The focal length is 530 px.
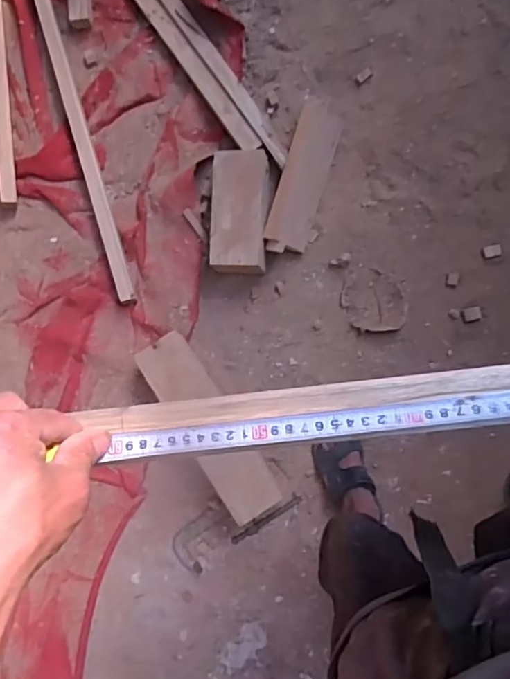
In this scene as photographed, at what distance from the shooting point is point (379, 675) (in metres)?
0.414

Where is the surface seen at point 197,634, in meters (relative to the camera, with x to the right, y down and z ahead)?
(-0.141, 0.719, 1.286)

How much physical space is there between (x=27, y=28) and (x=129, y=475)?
1.192 metres

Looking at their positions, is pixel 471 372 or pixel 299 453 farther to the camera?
pixel 299 453

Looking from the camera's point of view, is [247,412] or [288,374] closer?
[247,412]

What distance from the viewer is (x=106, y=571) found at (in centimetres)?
128.7

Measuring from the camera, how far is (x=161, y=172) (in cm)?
134.8

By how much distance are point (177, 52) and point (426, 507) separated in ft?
4.141

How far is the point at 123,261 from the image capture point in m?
1.316

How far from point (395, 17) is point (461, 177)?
413mm

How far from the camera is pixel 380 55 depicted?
4.063 feet

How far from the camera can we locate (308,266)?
1293 millimetres

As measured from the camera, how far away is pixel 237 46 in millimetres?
1304

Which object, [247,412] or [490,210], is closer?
[247,412]

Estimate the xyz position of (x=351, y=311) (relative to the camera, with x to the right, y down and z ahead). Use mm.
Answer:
(231, -68, 1269)

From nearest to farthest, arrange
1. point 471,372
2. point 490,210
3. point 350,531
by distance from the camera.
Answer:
point 471,372 → point 350,531 → point 490,210

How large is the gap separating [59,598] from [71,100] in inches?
48.08

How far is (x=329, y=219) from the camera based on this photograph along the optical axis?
1.281 meters

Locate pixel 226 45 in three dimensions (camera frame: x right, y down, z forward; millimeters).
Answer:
(-69, -725, 1313)

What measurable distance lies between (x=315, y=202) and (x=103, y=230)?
1.707 feet

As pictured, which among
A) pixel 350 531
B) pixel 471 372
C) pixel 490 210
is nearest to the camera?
pixel 471 372

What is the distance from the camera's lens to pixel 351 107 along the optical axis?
1.263 meters

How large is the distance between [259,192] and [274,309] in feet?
0.914
